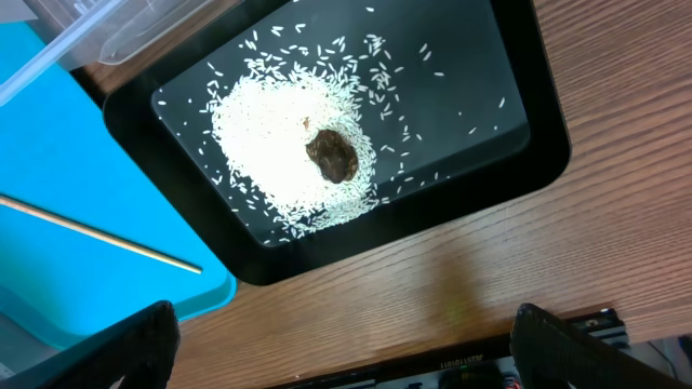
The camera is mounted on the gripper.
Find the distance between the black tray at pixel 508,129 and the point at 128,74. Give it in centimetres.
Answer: 28.4 centimetres
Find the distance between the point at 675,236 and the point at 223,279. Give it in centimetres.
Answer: 40.2 centimetres
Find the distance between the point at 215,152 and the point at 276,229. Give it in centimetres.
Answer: 8.6 centimetres
